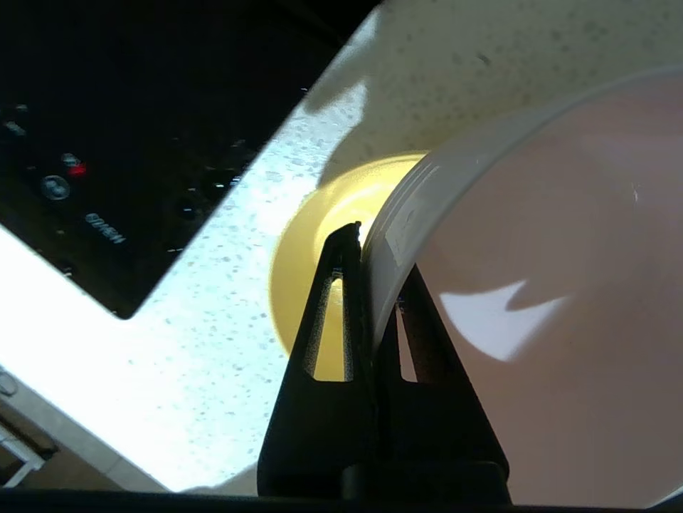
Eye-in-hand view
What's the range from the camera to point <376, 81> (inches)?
approximately 7.8 inches

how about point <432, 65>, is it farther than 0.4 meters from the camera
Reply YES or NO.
NO

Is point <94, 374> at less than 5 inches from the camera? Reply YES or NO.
NO

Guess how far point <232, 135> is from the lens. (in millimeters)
approximately 210 millimeters

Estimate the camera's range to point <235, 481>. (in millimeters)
approximately 303 millimeters

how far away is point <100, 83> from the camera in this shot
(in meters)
approximately 0.205 meters

